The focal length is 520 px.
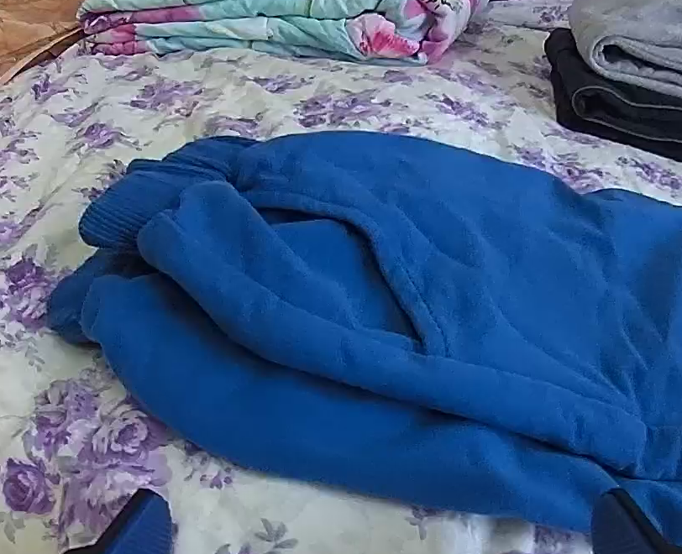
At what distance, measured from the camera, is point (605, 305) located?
7.35 inches

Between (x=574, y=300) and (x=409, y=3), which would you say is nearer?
(x=574, y=300)

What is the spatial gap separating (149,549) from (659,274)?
8.86 inches

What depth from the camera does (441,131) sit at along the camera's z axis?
1.085ft

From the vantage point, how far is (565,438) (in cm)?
13.6

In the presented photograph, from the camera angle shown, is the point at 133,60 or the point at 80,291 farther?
the point at 133,60

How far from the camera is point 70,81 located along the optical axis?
42.7 cm

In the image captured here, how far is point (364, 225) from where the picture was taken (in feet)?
0.55

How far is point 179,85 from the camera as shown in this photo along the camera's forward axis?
1.323 feet

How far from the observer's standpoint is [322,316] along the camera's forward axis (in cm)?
13.8

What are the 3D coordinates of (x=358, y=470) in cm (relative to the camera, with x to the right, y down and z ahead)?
(0.4, 4.9, 12.4)

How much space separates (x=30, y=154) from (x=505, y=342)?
33.2cm

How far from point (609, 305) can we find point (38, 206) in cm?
29.4

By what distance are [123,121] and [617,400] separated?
0.36m

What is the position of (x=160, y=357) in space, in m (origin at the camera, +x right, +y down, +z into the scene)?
(-0.051, 0.021, 0.138)

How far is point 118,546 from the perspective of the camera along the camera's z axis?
0.08m

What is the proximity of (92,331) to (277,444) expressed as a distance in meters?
0.07

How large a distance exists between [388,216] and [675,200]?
27.4 cm

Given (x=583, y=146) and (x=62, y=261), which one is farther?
(x=583, y=146)

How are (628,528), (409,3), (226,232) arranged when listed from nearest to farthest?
(628,528), (226,232), (409,3)

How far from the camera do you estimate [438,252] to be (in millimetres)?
173

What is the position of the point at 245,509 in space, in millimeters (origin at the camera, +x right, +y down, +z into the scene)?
(-25, 57, 117)

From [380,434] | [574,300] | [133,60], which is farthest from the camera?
[133,60]
